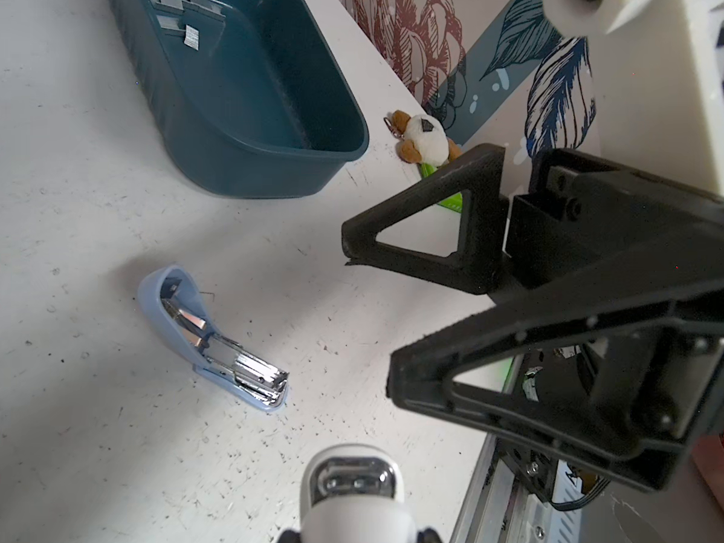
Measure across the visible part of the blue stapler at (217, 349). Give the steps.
Physical span ≈ 10.8 cm
Endpoints: (145, 276), (277, 409)
Span in pixels = sqrt((277 - 145)^2 + (409 - 276)^2) = 187 px
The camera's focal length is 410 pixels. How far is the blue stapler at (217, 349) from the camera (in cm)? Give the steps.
Depth = focal length * physical span / span in pixels = 410 * 10.8 / 187 = 23.7 cm
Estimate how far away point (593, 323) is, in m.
0.094
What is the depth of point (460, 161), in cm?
17.9
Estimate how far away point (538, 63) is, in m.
0.550
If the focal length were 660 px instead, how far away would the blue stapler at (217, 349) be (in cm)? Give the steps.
Depth = focal length * physical span / span in pixels = 660 * 10.8 / 187 = 38.1 cm
